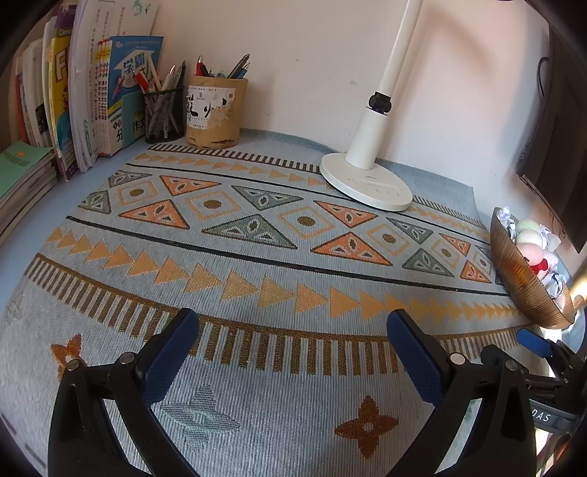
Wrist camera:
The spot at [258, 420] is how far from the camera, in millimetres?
About 97 mm from the camera.

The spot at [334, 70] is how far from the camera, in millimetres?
About 300 mm from the camera.

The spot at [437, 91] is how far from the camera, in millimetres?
About 290 mm from the camera.

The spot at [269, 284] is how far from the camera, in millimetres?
About 168 mm from the camera.

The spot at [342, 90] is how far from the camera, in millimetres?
About 325 mm from the camera.

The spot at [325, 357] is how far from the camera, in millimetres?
About 134 mm from the camera.

